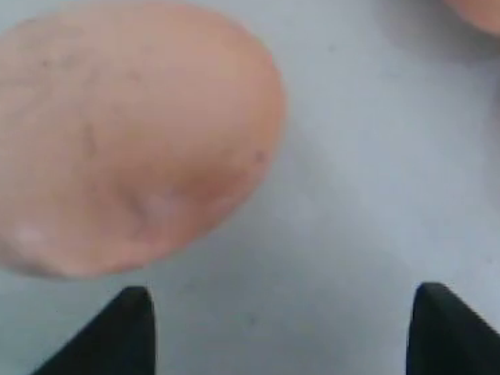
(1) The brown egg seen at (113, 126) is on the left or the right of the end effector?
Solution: From what I can see, left.
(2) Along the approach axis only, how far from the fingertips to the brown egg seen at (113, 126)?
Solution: About 1.0 centimetres.
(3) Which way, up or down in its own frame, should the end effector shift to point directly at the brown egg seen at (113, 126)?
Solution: Move up.
